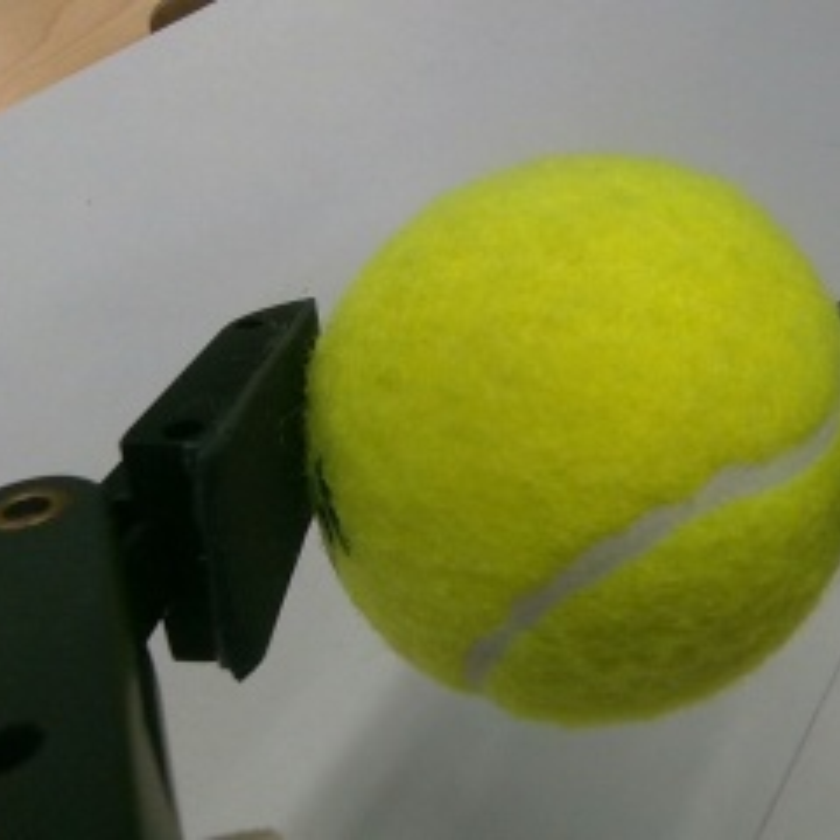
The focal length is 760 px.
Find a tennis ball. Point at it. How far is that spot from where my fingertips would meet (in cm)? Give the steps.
Where the fingertips would meet: at (557, 387), depth ≈ 10.8 cm
Tennis ball: at (589, 404), depth ≈ 5.7 cm
Ahead = object depth − fingertip depth = 5.7 − 10.8 = -5.1 cm
Right of the fingertips ≈ 0.0 cm
Down from the fingertips ≈ 0.3 cm
Straight-line distance = √(ahead² + right² + down²) = √((-5.1)² + 0.0² + 0.3²) = 5.1 cm
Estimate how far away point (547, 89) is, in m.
0.286
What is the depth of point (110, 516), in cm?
7.3
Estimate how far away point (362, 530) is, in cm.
6.6
